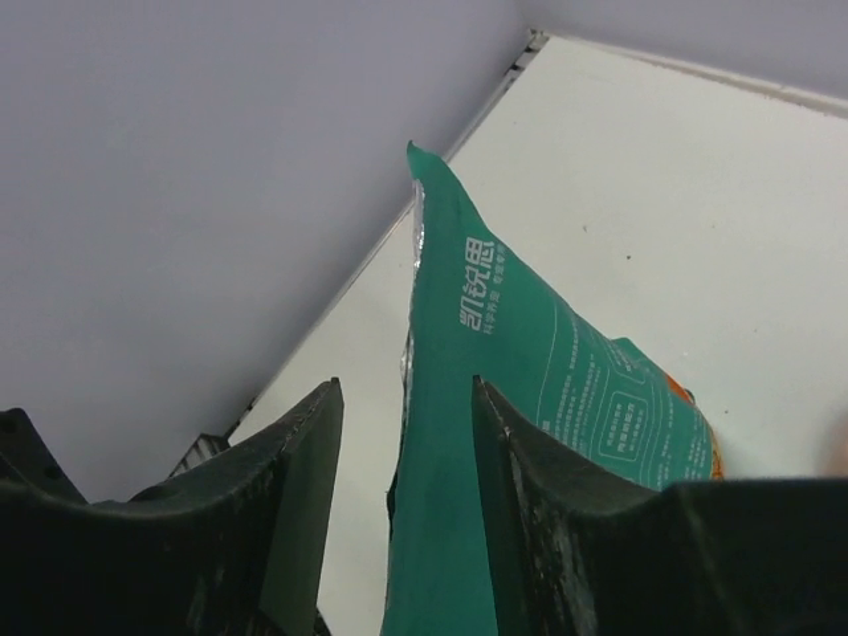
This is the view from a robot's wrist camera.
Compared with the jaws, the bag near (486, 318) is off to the right.
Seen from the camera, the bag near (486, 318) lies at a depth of 204mm.
